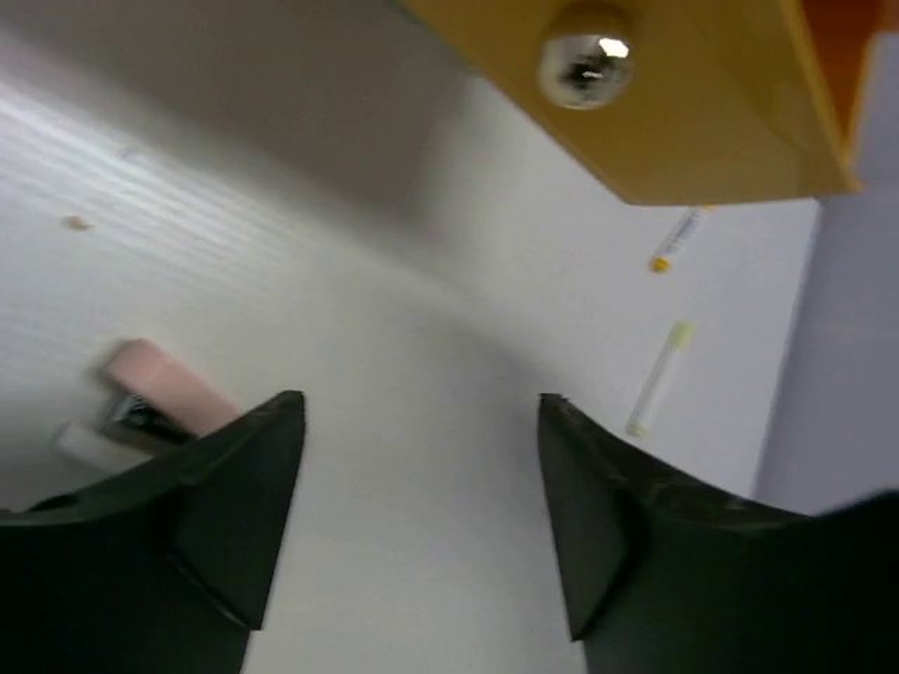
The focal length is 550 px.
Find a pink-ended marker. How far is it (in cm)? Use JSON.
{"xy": [145, 371], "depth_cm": 18.0}
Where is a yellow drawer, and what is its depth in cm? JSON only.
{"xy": [738, 106], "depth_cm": 14.4}
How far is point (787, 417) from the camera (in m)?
0.799
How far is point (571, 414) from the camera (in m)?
0.124
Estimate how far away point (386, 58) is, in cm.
25.3
